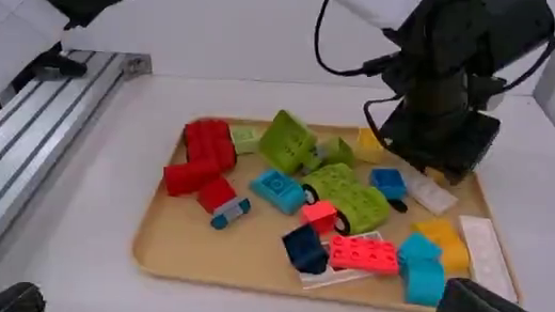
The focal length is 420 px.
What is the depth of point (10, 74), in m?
0.236
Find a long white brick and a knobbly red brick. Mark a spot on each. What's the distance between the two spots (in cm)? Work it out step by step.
Long white brick: pixel (489, 258), depth ≈ 41.0 cm
Knobbly red brick: pixel (362, 253), depth ≈ 40.2 cm
Offset across the image ≈ 12.9 cm
Depth offset = 41.0 − 40.2 = 0.8 cm
Distance = √(offset across the image² + depth offset²) = √(12.9² + 0.8²) = 12.9 cm
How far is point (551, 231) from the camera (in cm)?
45.4
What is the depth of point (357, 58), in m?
0.665
